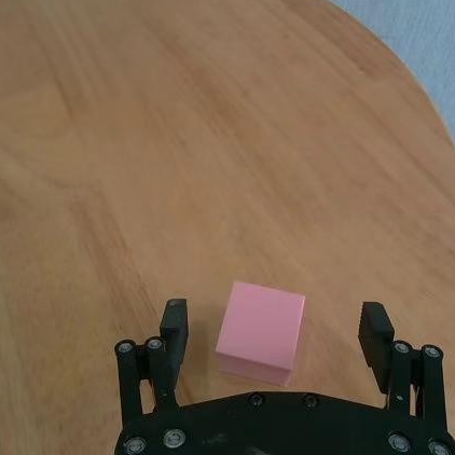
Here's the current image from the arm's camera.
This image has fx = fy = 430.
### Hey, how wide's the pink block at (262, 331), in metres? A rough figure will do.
~0.03m

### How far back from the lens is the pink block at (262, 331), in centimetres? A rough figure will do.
~17cm

